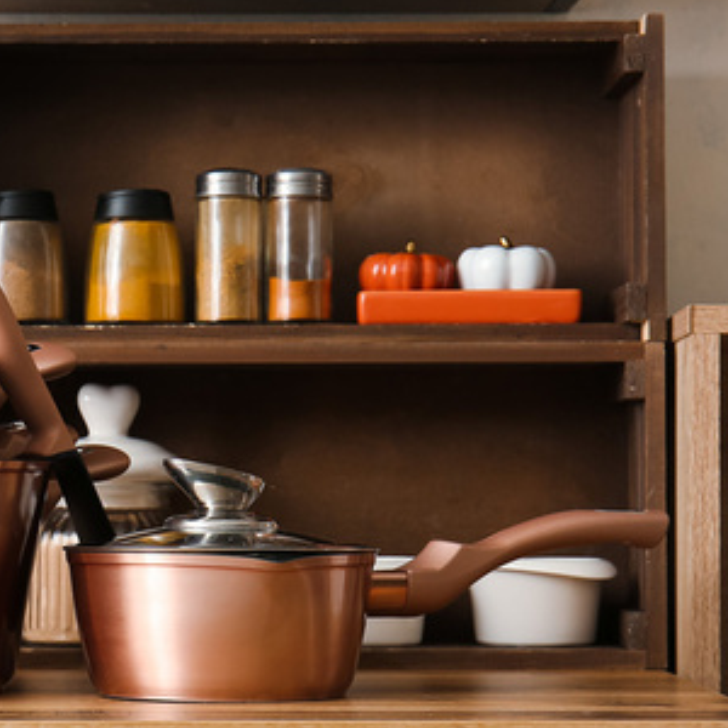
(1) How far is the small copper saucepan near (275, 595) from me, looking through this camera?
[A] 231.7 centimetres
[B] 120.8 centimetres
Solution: B
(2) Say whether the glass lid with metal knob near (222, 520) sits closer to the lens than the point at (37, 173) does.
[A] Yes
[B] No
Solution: A
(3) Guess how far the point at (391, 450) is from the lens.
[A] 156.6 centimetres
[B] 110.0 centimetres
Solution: A
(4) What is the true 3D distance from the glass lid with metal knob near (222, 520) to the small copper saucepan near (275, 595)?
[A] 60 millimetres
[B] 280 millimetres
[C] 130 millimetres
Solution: A
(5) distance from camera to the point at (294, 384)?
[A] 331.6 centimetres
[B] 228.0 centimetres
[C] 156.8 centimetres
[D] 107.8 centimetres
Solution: C
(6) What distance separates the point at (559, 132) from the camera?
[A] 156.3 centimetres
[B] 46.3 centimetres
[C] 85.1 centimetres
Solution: A
